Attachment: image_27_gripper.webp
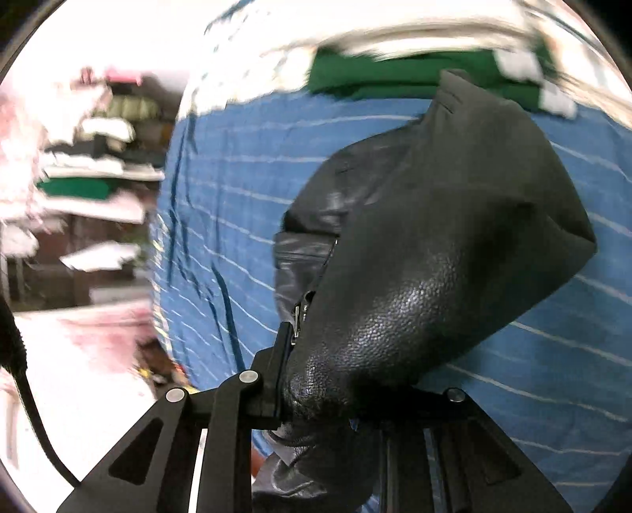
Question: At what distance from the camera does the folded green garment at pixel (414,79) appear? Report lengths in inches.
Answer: 6.7

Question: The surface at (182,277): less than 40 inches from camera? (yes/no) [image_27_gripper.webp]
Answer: Yes

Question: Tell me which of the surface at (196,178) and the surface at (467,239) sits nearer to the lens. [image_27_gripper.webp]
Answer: surface at (467,239)

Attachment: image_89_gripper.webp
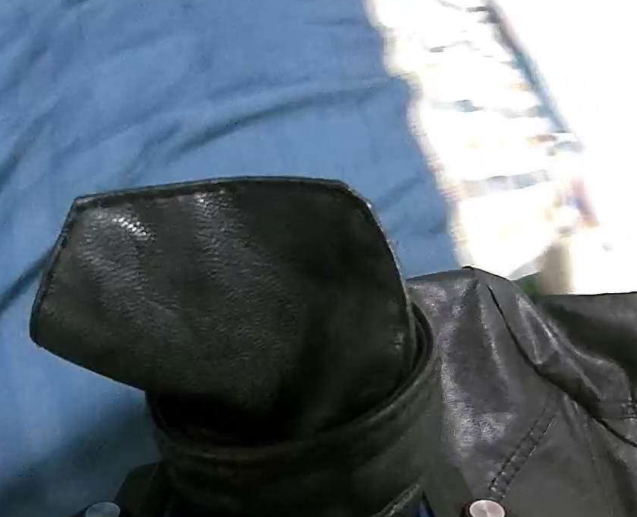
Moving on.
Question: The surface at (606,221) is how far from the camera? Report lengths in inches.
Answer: 46.8

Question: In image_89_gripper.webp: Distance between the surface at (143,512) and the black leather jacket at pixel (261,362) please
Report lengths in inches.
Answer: 1.6

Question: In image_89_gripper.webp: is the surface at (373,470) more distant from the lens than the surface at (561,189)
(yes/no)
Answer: No

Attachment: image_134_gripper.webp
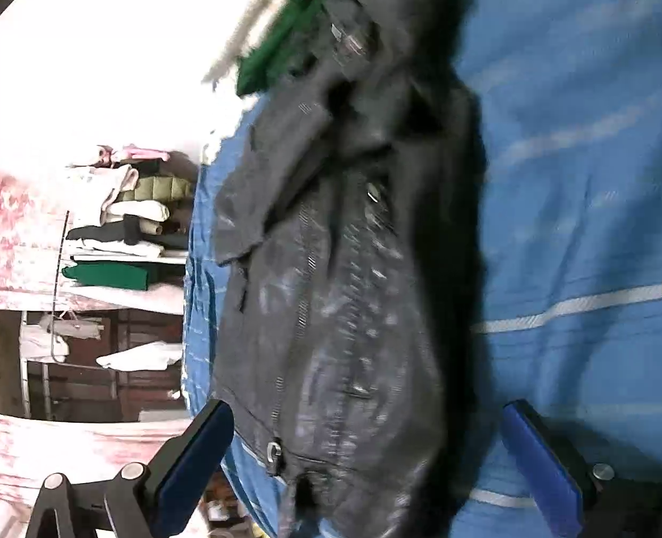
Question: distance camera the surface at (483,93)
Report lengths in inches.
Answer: 5.6

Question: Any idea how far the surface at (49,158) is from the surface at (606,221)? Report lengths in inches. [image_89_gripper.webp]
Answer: 53.9

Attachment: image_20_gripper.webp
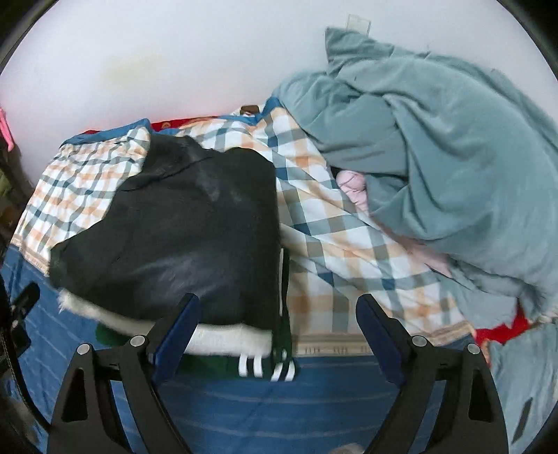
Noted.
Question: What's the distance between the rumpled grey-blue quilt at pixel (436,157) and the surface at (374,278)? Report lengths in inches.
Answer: 10.3

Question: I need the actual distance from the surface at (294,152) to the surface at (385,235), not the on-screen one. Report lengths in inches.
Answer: 11.1

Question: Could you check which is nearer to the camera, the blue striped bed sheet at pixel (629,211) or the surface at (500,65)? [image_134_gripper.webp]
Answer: blue striped bed sheet at pixel (629,211)

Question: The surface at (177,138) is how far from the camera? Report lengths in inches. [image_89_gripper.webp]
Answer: 15.2

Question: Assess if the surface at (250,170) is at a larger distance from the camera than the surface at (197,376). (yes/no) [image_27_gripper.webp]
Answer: No

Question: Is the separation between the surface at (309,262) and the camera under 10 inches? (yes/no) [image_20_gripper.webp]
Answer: No

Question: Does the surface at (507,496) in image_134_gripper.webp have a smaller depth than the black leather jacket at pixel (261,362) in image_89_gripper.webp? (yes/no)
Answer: No

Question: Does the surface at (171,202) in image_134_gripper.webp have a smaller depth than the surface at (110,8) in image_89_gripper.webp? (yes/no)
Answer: No

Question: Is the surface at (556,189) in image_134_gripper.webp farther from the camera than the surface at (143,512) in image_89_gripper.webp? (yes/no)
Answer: Yes

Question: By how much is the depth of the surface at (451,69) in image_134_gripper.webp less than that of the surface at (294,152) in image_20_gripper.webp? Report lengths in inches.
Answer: 12.7

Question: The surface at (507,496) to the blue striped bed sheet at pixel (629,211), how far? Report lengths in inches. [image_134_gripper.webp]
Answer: 4.9

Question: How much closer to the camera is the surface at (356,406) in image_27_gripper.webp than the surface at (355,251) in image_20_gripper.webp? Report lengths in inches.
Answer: 13.8

